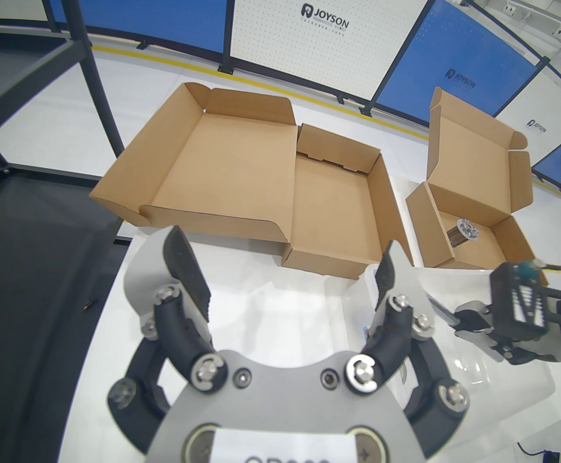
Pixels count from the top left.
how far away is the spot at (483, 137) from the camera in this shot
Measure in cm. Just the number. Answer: 53.8
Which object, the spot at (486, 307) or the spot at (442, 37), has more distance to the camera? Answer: spot at (442, 37)
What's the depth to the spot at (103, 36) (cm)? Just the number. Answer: 166.7
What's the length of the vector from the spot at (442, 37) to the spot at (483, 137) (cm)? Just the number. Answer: 198.3
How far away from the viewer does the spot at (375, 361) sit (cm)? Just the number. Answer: 6.3
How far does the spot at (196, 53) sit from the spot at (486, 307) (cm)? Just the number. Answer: 250.1
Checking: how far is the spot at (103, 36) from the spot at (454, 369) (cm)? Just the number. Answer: 304.9
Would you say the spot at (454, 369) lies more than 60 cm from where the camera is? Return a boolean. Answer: False
